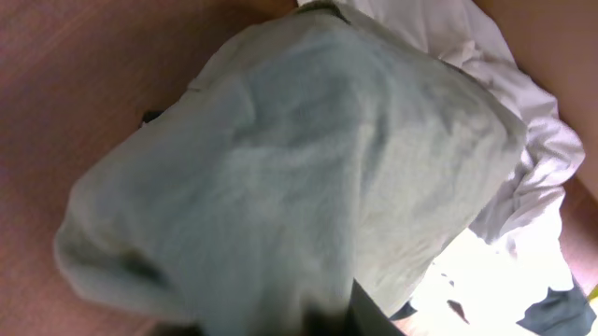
In the pointing direction, the distance still to close between the jaws and the fabric at (503, 269) is 7.8 inches.
Compared with the jaws, the fabric at (503, 269) is off to the right.
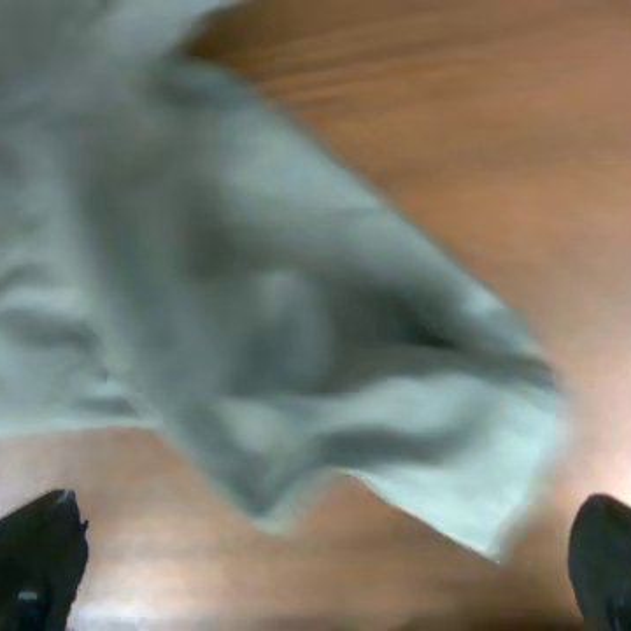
In the pointing direction, the distance still to close between the jaws and the fabric at (193, 290) is 8.6 inches.
Compared with the jaws, the fabric at (193, 290) is off to the left.
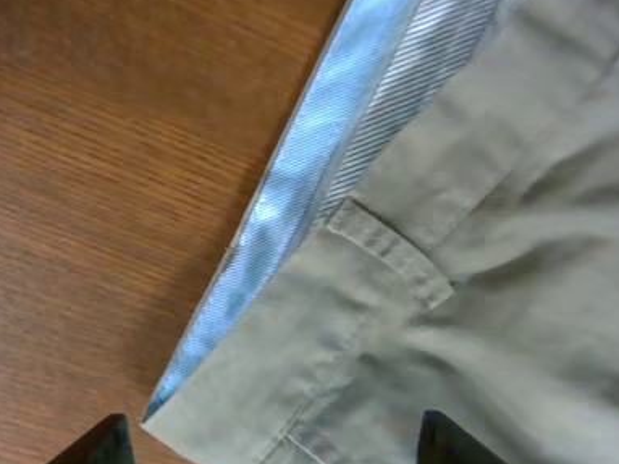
In the pointing direction, the distance still to close between the jaws and the fabric at (538, 285) is 3.5 inches.
Compared with the jaws, the fabric at (538, 285) is off to the right.
